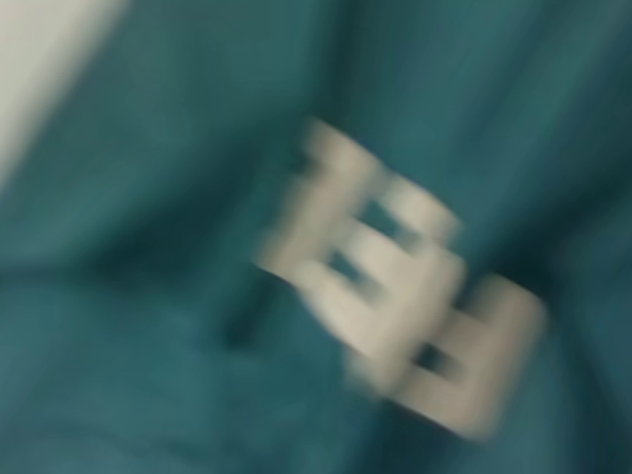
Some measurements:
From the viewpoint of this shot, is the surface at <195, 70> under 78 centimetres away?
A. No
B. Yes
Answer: B
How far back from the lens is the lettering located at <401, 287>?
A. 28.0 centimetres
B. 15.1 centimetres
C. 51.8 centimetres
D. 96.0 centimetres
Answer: A
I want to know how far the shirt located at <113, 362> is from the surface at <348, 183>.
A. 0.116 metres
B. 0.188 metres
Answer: A
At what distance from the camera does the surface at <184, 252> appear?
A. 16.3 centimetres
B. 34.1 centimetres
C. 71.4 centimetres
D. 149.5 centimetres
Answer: B
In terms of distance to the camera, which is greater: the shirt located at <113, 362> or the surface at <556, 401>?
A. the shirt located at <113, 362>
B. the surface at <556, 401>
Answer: A
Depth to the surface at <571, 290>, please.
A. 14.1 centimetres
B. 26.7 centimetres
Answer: B
